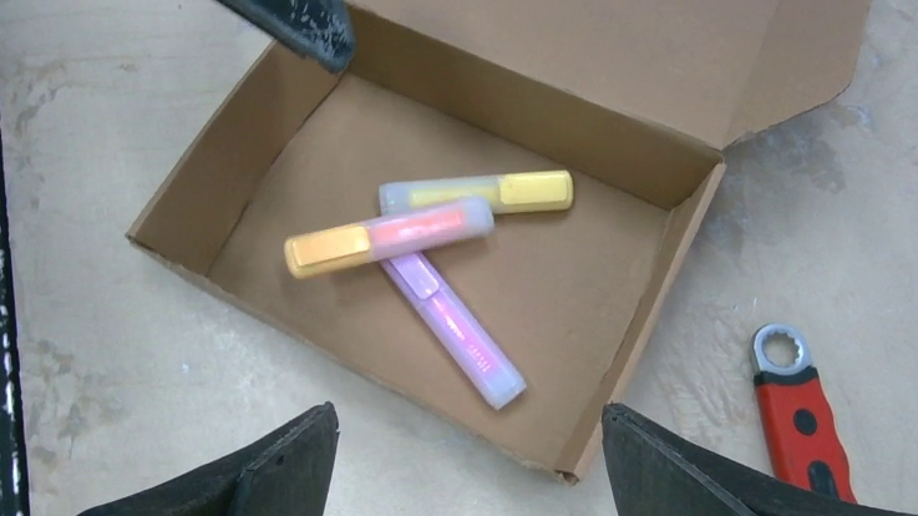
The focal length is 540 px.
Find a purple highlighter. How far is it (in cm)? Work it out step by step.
Location: (468, 343)
Opposite edges: (401, 256), (512, 400)
Apparent span = √((512 - 401)² + (400 - 256)²) = 182 px
Actual span ≈ 10.4 cm
Depth = focal length × actual span / apparent span = 540 × 10.4 / 182 = 30.9 cm
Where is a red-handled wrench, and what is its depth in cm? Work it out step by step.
Location: (810, 461)
Opposite edges: (763, 429), (828, 407)
Apparent span = √((828 - 763)² + (429 - 407)²) = 69 px
Actual span ≈ 3.6 cm
Depth = focal length × actual span / apparent span = 540 × 3.6 / 69 = 28.2 cm
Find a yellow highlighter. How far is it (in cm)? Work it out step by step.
Location: (523, 192)
Opposite edges: (380, 200), (572, 189)
Apparent span = √((572 - 380)² + (200 - 189)²) = 192 px
Actual span ≈ 11.7 cm
Depth = focal length × actual span / apparent span = 540 × 11.7 / 192 = 32.9 cm
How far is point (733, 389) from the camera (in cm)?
30.7
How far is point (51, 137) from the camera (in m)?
0.370
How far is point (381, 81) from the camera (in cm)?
36.8
